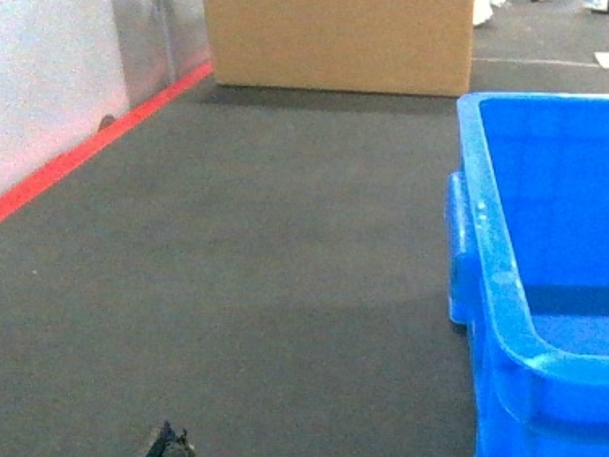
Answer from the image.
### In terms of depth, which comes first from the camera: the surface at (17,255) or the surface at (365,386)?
the surface at (365,386)

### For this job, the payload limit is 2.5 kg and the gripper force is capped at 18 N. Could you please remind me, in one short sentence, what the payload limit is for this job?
The payload limit for this job is 2.5 kg.

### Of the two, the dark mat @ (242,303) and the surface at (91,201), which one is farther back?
the surface at (91,201)

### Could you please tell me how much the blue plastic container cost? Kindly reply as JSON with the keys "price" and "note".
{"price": null, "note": "The price cannot be determined from the photo."}

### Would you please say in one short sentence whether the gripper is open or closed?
I'm sorry, but too little of the gripper is visible to tell whether it is open or closed.

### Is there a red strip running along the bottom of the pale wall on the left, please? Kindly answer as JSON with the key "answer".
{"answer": "yes"}

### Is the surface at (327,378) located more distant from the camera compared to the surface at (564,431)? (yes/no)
yes

